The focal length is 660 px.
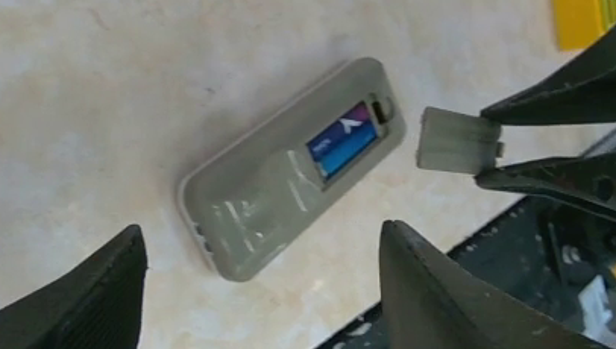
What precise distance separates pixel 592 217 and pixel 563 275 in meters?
0.055

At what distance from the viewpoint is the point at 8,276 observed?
0.216 metres

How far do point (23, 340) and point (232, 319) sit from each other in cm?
20.6

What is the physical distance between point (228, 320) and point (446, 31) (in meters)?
0.224

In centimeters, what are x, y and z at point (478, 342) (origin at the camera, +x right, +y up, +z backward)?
(2.2, -2.1, -8.6)

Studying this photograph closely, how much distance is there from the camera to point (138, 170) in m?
0.252

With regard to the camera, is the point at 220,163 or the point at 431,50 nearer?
the point at 220,163

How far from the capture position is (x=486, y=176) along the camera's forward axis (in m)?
0.276

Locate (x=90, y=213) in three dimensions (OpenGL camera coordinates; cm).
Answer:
(-8.0, -1.4, -23.8)

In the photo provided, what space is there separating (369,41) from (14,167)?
0.651 feet

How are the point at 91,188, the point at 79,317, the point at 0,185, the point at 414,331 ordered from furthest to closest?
the point at 91,188
the point at 0,185
the point at 414,331
the point at 79,317

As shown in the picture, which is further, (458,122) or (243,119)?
(243,119)

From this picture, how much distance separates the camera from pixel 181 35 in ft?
0.874

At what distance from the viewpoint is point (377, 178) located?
350 mm

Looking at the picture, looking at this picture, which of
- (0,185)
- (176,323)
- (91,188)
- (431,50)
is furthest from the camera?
(431,50)

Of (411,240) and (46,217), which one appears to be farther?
(46,217)

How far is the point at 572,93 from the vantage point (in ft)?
0.789

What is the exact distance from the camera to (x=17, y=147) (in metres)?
0.219

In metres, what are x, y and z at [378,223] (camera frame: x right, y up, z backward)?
(0.036, -0.026, -0.350)

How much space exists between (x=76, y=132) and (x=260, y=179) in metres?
0.075

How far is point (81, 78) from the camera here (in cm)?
23.6

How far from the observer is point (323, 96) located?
29.7cm
